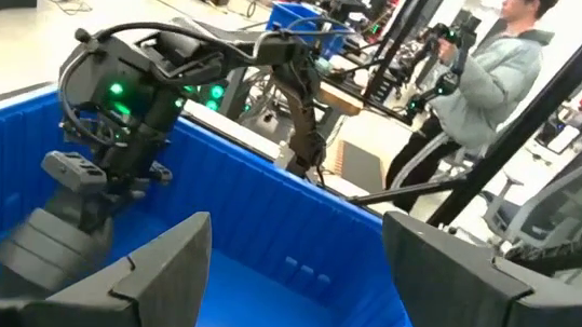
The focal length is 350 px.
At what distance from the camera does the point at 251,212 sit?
535 millimetres

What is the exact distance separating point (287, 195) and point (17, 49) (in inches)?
113.94

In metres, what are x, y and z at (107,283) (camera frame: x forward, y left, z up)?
(0.060, 0.033, -0.022)

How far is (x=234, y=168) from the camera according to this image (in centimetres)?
51.1

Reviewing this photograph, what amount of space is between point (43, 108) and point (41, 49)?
2776mm

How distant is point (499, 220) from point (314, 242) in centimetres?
251.1

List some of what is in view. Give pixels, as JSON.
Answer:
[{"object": "person", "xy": [486, 91]}]

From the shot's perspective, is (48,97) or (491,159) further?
(491,159)

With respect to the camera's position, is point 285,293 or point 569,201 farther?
point 569,201

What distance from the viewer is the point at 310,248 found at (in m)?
0.54

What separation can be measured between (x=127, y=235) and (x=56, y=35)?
123.63 inches

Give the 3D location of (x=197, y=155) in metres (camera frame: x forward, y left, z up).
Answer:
(0.514, 0.140, 0.011)

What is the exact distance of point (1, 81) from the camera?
2073 mm

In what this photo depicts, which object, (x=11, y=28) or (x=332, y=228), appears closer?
(x=332, y=228)

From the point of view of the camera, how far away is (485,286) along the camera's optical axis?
6.5cm

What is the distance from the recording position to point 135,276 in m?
0.06

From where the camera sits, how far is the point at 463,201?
846 mm

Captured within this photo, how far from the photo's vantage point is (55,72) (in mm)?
2395
